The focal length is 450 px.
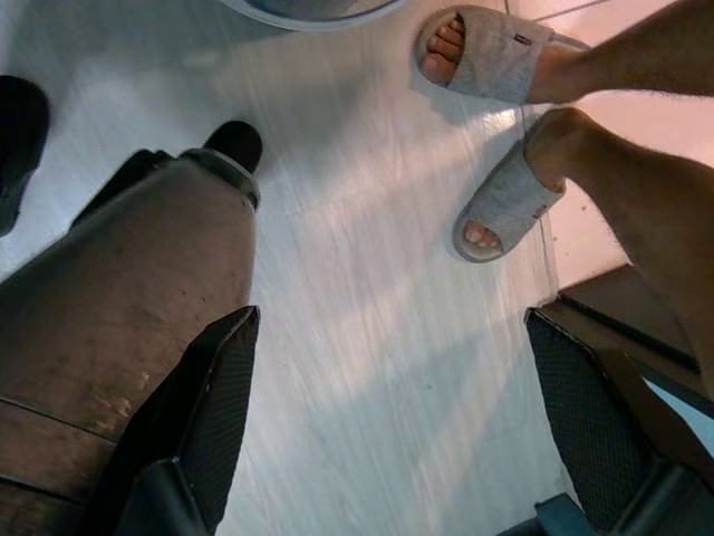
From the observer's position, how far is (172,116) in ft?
1.797

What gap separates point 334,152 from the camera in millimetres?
595

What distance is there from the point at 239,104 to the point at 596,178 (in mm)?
426

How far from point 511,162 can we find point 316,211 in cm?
27.6

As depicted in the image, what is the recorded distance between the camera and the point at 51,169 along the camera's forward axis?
1.758ft

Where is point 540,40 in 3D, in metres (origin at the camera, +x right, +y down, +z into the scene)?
(0.225, -0.269, 0.554)

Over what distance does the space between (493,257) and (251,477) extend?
506 mm

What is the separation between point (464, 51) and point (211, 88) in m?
0.313

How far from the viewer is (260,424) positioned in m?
0.683

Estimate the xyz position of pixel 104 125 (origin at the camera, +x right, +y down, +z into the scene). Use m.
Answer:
(-0.303, -0.159, 0.535)

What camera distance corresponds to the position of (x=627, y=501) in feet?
0.239

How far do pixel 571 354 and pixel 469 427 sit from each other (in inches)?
28.53

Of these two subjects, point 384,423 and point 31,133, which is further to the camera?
point 384,423

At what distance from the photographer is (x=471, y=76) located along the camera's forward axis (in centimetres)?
56.7

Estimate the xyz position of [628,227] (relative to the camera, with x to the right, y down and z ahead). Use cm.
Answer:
(25.8, -3.0, 42.8)

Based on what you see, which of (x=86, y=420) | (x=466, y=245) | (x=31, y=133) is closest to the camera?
(x=86, y=420)

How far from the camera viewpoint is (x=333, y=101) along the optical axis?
22.82 inches

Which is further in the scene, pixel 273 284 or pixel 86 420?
pixel 273 284

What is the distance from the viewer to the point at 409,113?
595 millimetres

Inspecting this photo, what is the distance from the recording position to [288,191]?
0.600 m

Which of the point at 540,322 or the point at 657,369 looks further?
the point at 657,369

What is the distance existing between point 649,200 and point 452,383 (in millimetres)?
417

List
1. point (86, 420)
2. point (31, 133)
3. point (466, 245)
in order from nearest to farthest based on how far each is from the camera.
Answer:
1. point (86, 420)
2. point (31, 133)
3. point (466, 245)
